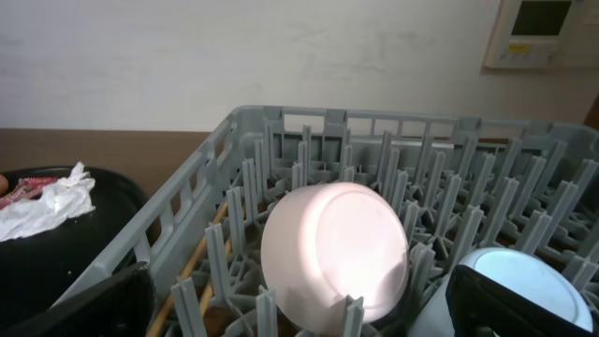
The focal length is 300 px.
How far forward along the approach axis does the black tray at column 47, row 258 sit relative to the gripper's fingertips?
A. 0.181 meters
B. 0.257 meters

A

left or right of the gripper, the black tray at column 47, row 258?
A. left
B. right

A

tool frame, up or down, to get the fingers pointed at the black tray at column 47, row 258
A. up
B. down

B

